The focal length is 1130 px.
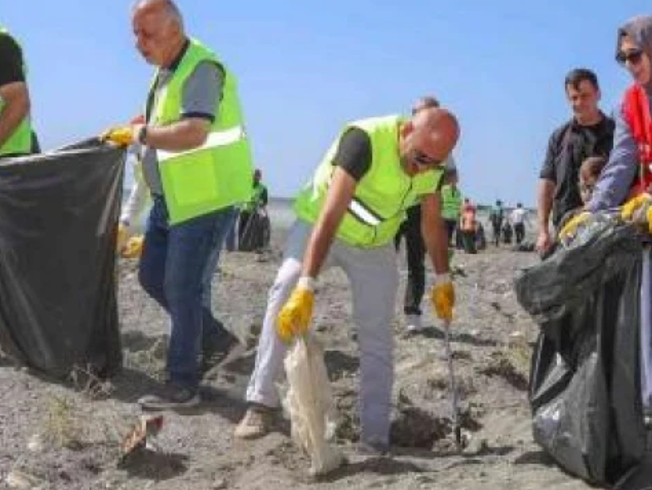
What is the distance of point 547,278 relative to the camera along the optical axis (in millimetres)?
3832

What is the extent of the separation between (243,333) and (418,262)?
137 cm

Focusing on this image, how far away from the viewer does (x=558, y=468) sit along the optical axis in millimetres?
4013

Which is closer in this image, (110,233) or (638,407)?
(638,407)

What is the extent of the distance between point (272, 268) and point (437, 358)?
7.09 metres

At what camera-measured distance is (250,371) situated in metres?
5.87

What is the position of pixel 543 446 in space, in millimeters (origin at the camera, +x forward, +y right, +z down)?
(3969, 764, 704)

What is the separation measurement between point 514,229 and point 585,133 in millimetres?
26721

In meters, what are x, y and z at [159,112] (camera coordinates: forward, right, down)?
(5.12, -0.75, -0.60)

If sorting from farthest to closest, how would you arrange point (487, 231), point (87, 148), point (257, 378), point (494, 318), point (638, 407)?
point (487, 231) → point (494, 318) → point (87, 148) → point (257, 378) → point (638, 407)

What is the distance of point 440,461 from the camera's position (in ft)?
14.0

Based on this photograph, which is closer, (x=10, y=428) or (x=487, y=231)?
(x=10, y=428)

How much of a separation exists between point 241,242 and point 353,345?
41.4 ft

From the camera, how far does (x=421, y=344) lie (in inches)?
280

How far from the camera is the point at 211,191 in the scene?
5021 mm

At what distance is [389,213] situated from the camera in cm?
420

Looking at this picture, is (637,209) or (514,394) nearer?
(637,209)

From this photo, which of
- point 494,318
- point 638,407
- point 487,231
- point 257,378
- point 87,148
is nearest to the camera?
point 638,407

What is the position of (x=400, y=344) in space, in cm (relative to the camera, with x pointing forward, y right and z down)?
(709, 47, 62)

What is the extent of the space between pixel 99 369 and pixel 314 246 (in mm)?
1913

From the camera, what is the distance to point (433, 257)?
442 centimetres

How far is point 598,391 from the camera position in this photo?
3.73 m

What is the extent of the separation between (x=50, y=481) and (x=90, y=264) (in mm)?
1559
